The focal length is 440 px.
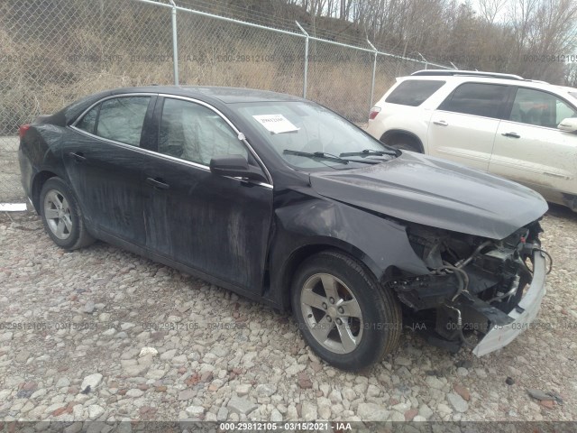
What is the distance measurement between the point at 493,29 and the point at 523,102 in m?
23.4

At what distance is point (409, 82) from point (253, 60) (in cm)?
470

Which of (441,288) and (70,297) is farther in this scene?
(70,297)

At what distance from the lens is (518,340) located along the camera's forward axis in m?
3.14

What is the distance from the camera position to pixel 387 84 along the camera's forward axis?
14.3m

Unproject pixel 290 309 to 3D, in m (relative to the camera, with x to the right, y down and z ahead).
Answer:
(0.02, 0.66, 3.10)

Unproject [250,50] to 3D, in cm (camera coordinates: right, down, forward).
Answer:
(-96, -414, 1095)

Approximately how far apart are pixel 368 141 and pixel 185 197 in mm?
1687

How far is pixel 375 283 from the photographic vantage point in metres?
2.46

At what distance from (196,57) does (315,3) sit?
812 centimetres

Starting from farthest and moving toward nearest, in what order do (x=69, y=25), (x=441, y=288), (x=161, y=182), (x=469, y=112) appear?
(x=69, y=25)
(x=469, y=112)
(x=161, y=182)
(x=441, y=288)

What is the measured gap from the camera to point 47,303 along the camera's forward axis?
3.43m

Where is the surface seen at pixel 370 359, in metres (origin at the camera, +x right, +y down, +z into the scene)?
(0.49, 0.84, 2.58)

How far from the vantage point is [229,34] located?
37.1 ft

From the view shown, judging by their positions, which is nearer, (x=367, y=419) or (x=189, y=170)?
(x=367, y=419)

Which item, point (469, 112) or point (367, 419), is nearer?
point (367, 419)

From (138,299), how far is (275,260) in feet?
4.50

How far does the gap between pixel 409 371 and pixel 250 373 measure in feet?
3.33

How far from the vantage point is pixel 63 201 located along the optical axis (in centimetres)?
419

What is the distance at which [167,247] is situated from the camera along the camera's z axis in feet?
11.2

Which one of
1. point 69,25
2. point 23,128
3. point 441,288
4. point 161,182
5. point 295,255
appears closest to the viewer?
point 441,288

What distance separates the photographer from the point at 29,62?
26.9ft

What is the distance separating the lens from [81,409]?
7.89 feet
